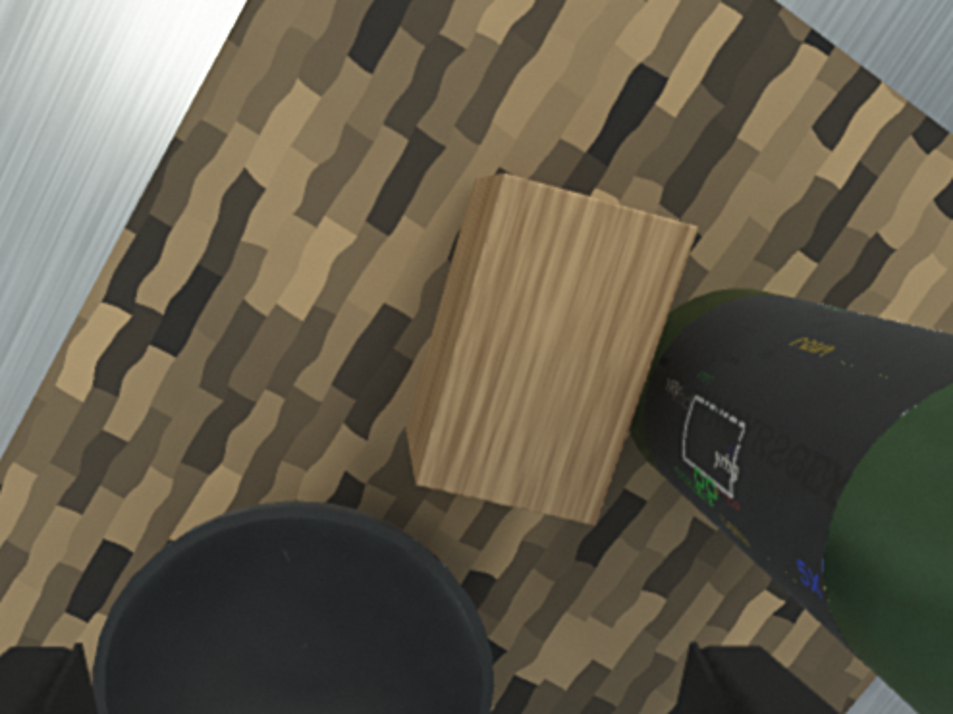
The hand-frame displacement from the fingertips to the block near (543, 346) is 3.5 cm right, 0.4 cm up and 8.9 cm forward.
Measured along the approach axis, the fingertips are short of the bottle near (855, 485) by 3.7 cm.
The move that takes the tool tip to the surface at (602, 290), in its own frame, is 4.8 cm right, 1.6 cm up and 9.2 cm forward.
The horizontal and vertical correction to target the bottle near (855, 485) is 7.5 cm right and 0.1 cm up.
